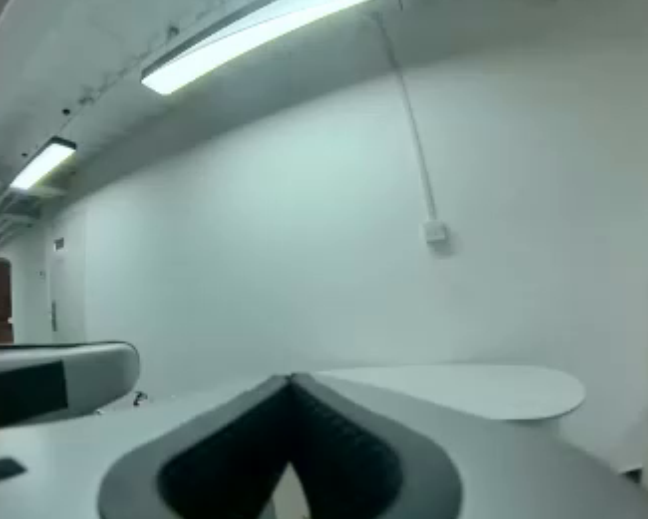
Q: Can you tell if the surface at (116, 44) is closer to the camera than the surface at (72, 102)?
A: Yes
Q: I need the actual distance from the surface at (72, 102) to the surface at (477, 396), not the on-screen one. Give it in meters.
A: 2.63 metres
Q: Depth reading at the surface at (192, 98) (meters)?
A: 1.74 metres
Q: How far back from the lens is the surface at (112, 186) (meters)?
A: 2.03 metres
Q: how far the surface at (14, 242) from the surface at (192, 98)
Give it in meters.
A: 3.80 metres
